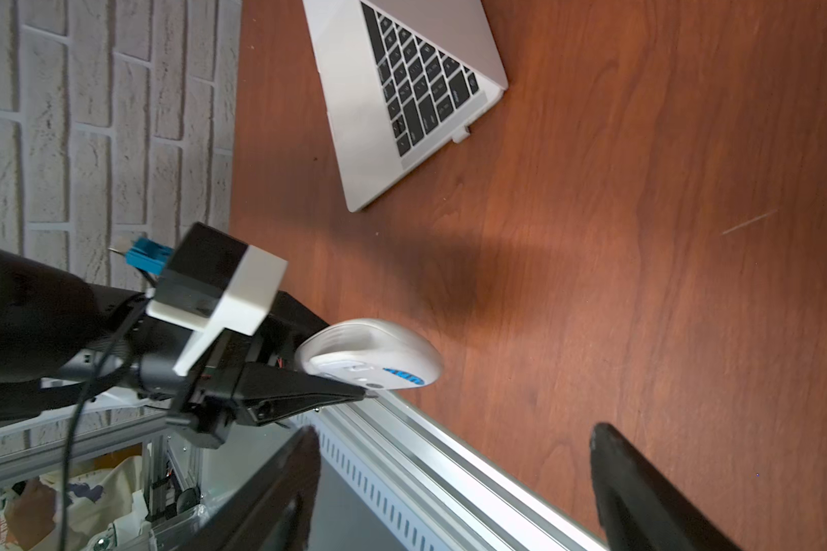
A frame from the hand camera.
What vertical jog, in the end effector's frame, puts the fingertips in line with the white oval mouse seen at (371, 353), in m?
Down by 0.065 m.
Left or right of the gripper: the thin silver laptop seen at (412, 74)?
Left.
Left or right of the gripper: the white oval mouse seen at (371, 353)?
Left.
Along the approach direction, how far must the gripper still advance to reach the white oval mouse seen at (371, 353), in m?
Roughly 0.108 m.
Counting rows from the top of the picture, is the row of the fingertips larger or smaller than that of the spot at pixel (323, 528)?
Smaller.
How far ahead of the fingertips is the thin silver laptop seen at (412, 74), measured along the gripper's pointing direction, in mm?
Roughly 299 mm.
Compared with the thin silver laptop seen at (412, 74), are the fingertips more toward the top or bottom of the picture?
Bottom.
